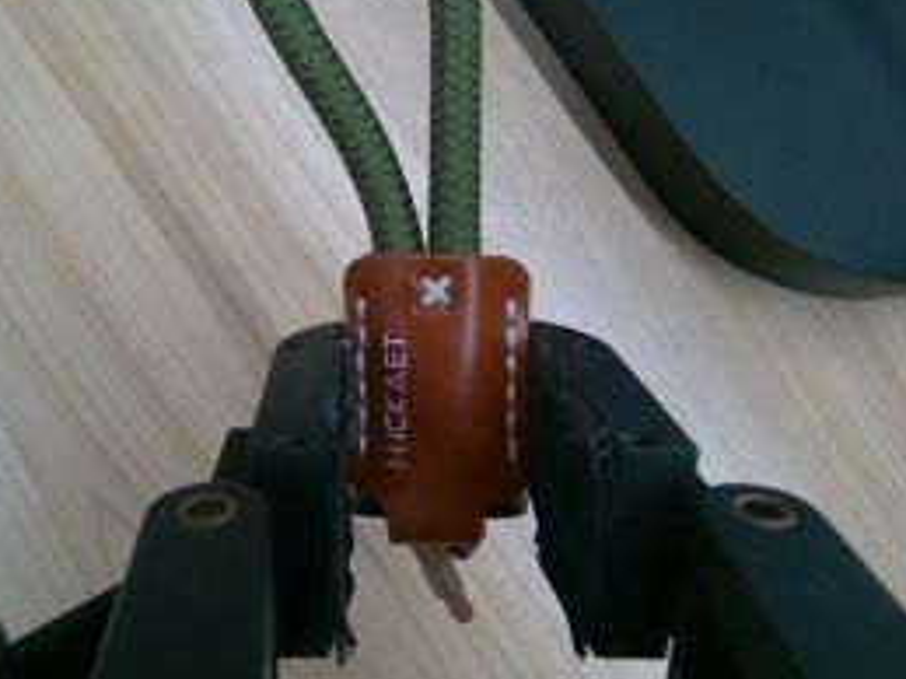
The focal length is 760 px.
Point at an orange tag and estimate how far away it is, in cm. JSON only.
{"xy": [432, 306], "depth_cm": 9.4}
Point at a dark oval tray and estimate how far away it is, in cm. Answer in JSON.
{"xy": [844, 78], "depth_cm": 22.8}
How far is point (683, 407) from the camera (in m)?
0.22
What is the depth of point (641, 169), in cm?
22.3
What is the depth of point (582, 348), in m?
0.10
